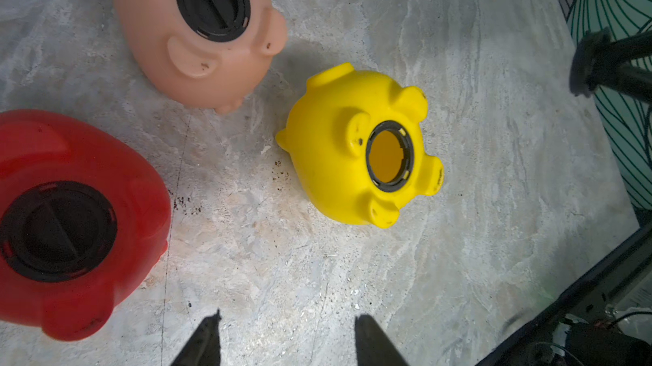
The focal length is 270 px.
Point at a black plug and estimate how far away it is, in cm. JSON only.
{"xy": [59, 230], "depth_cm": 13.0}
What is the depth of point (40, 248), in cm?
12.7
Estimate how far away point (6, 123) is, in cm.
11.8
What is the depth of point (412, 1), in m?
0.335
